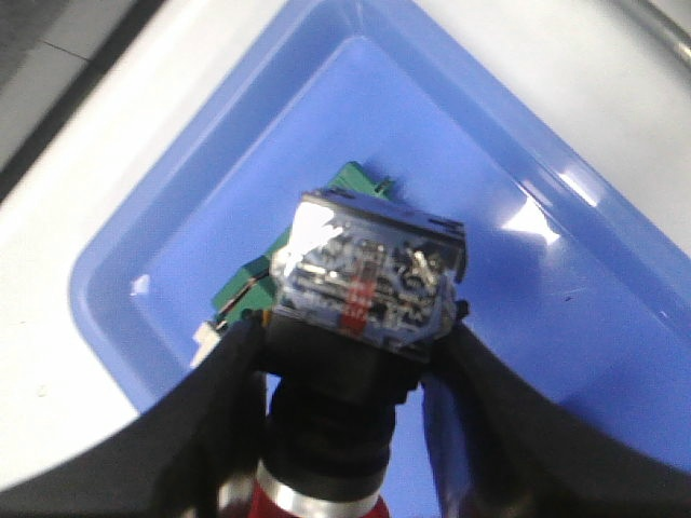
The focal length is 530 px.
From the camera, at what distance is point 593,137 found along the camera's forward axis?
26.6 cm

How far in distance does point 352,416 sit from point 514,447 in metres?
0.045

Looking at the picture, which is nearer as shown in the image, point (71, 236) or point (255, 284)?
point (255, 284)

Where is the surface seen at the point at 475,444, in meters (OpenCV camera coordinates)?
(0.020, 0.033, 0.083)

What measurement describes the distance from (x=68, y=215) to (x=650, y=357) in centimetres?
35.1

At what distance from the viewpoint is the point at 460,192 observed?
11.01 inches

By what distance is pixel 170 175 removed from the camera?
0.296 meters

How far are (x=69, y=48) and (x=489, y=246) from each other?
0.884 ft

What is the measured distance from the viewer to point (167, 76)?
0.330 meters

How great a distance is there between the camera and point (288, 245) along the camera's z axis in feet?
0.357

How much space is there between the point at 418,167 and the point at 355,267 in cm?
18.9

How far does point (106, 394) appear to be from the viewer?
0.350m

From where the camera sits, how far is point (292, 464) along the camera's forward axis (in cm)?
10.7

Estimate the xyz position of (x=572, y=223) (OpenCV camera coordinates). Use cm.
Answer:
(10.9, -0.5, 25.6)

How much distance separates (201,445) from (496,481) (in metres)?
0.041

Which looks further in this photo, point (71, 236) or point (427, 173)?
point (71, 236)

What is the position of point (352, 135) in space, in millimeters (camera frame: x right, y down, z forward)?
(4, -55, 296)

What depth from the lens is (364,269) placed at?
0.347 feet

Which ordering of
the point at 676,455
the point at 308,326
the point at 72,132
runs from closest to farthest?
the point at 308,326 → the point at 676,455 → the point at 72,132

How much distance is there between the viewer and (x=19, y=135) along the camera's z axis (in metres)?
0.346

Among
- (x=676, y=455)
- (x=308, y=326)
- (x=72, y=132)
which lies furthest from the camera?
(x=72, y=132)

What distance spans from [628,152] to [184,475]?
0.261m
